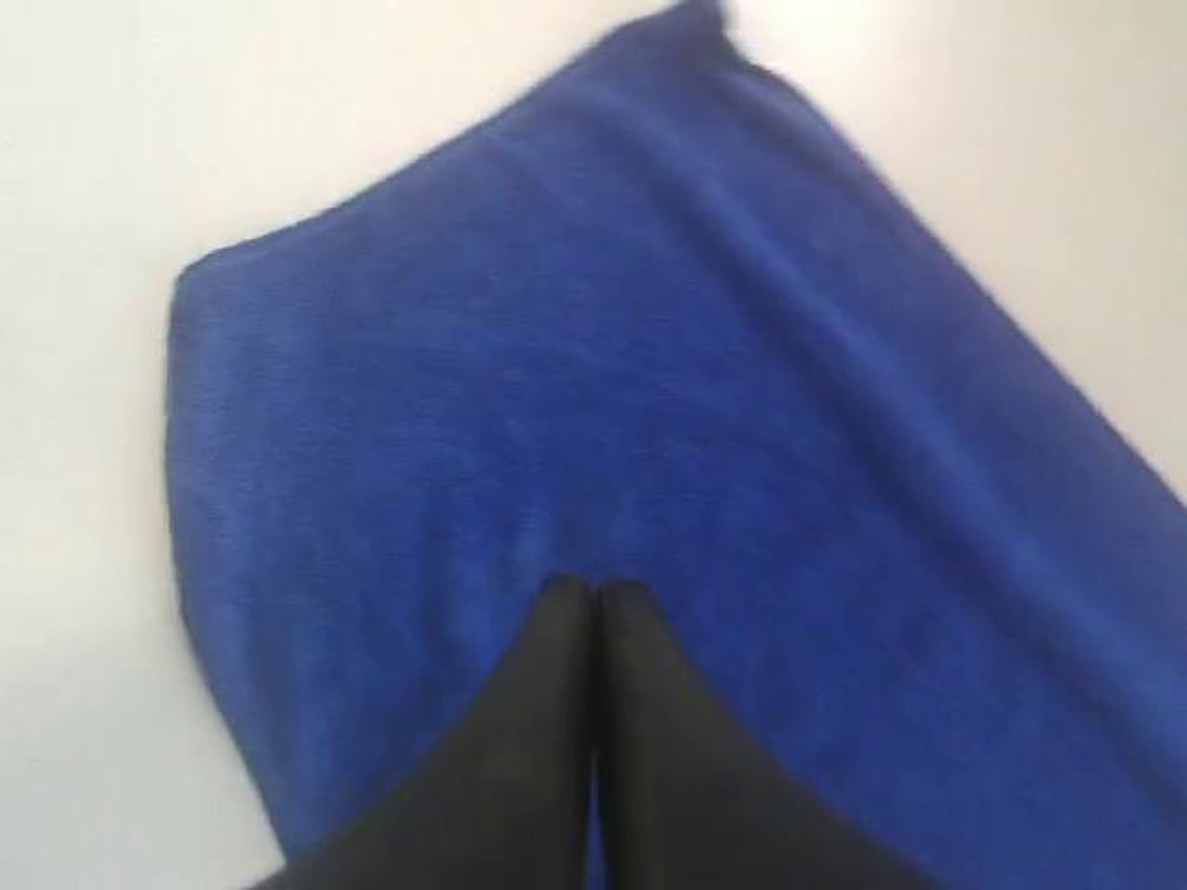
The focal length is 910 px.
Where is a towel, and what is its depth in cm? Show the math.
Pixel: (650, 410)
Endpoints: (169, 445), (1128, 445)
Apparent span = 1128 - 169 = 959 px
Actual span ~ 30.5 cm
Distance from the camera = focal length * actual span / apparent span = 910 * 30.5 / 959 = 28.9 cm
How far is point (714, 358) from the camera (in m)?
0.31
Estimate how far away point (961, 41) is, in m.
0.34
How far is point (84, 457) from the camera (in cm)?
32.0
